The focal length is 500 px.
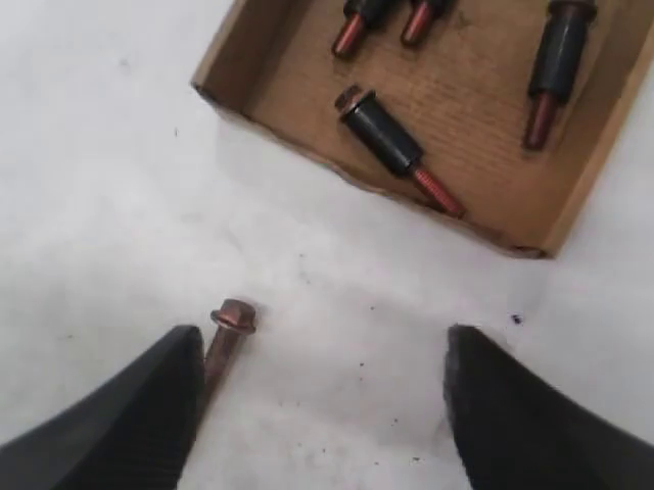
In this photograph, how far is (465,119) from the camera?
0.24 metres

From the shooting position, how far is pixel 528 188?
0.742 ft

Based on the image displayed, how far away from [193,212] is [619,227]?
0.635 feet

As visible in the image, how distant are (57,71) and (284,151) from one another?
0.12 m

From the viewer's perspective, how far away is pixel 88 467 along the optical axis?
2.47 inches

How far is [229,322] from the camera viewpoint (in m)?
0.22

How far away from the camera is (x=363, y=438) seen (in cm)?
21.9

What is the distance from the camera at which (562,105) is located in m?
0.23

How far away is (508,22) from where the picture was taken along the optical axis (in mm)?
241

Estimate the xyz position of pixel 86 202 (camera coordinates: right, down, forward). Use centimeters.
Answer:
(-11.6, -1.0, 24.5)

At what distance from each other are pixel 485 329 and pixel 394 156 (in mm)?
86

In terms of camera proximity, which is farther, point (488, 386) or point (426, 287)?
point (426, 287)

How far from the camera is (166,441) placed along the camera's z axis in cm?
9.2

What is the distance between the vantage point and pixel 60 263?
24.1 cm

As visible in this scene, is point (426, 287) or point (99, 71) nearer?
point (426, 287)

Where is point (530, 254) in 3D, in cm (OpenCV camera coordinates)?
(7.9, 1.2, 19.6)

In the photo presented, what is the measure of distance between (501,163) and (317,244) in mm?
92

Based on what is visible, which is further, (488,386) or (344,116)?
(344,116)

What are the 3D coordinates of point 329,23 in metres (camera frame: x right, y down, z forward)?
(0.001, -0.097, 0.247)

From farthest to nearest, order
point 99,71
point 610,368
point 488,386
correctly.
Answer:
1. point 99,71
2. point 610,368
3. point 488,386

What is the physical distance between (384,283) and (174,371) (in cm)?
14.4

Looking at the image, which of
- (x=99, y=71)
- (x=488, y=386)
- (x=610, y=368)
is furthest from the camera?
(x=99, y=71)

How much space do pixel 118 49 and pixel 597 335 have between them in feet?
0.86
